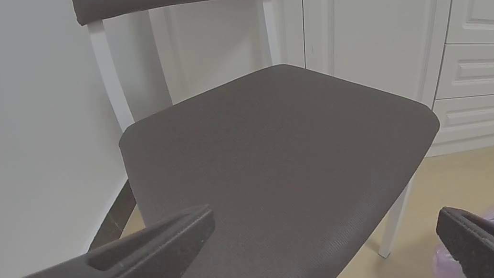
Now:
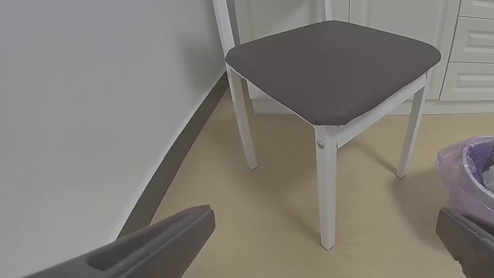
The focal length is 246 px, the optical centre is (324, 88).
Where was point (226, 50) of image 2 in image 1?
[122, 129]
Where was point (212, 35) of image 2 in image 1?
[146, 79]
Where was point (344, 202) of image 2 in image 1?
out of view
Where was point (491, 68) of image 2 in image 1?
[484, 100]
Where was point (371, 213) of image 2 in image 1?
out of view
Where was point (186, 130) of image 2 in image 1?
[118, 204]
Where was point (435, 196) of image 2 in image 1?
[429, 277]
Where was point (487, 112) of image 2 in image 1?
[479, 147]
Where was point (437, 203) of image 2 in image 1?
out of view
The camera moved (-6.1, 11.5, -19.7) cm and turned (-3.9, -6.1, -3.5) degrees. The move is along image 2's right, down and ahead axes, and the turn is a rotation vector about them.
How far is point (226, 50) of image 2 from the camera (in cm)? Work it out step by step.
Match in image 1: (122, 129)
Lens distortion: too large to triangulate
Depth ≈ 57.0 cm
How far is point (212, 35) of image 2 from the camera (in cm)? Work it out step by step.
Match in image 1: (146, 79)
Lens distortion: too large to triangulate
Depth ≈ 107.5 cm
